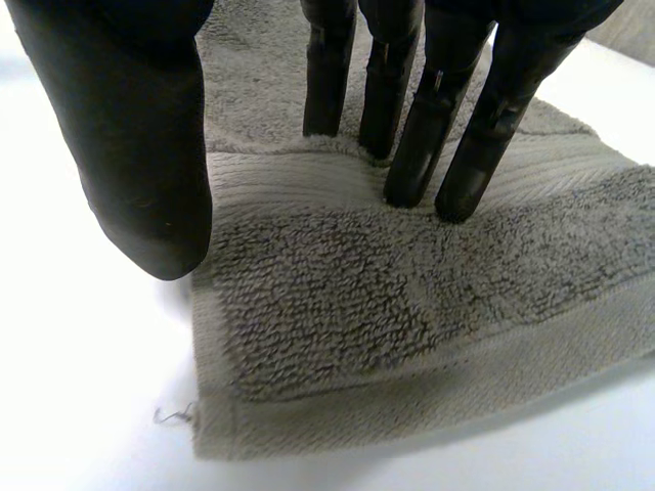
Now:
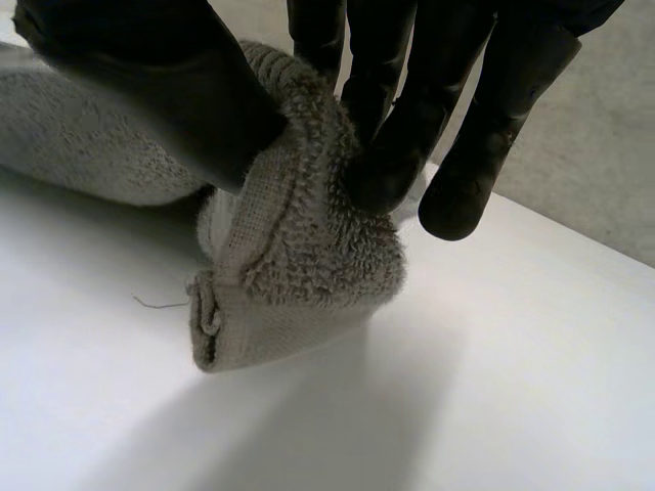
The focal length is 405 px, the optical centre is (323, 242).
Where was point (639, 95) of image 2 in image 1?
out of view
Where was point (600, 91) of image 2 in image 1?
out of view
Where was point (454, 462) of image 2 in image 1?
out of view
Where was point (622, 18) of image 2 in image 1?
out of view
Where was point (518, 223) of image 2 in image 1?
out of view
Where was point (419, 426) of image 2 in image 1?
out of view
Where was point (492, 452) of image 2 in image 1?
out of view
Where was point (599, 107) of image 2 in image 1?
out of view
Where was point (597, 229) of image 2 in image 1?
out of view
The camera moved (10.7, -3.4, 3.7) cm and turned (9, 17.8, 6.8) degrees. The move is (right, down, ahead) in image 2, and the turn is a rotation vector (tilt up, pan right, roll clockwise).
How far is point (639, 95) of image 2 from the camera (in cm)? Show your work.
Match in image 1: out of view, so can't triangulate
Depth ≈ 50.9 cm
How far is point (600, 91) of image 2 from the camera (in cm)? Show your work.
Match in image 1: out of view, so can't triangulate
Depth ≈ 52.8 cm
